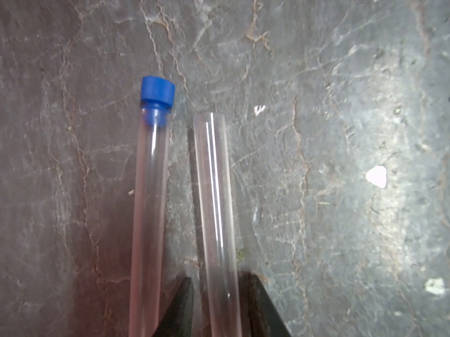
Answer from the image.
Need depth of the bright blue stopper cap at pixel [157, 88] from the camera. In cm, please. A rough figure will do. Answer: 9
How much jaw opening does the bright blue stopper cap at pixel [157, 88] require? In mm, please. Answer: 15
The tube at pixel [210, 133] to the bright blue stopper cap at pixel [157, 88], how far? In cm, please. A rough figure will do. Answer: 3
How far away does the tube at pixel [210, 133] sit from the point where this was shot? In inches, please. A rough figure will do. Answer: 4
